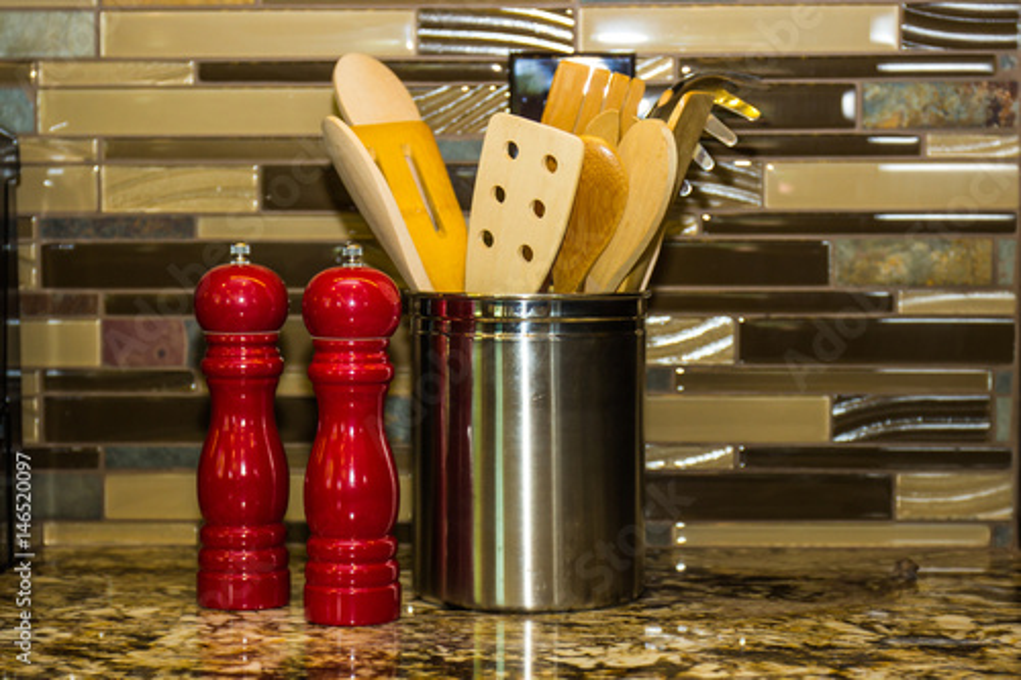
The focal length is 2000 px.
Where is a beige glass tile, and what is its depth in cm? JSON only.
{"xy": [830, 536], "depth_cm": 130.0}
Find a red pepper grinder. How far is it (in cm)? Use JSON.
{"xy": [352, 448], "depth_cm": 109.5}
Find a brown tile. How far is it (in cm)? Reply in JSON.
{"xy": [830, 380], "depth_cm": 129.5}
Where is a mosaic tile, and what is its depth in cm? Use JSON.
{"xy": [842, 64], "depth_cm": 129.1}
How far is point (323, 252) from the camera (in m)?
1.30
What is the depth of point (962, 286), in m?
1.29
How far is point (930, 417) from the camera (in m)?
1.30
